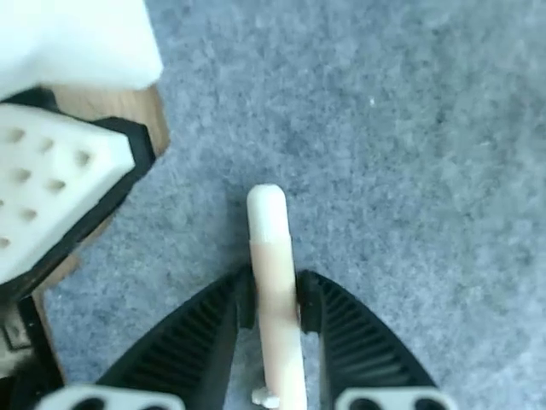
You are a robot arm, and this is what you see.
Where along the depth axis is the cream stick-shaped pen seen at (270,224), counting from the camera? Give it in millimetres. 111 mm or so.
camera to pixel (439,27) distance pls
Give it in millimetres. The depth is 105 mm.
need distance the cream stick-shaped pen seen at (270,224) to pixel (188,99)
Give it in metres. Close to 0.04 m.
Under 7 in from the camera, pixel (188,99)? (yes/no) yes
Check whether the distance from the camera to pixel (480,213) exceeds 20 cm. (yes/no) no
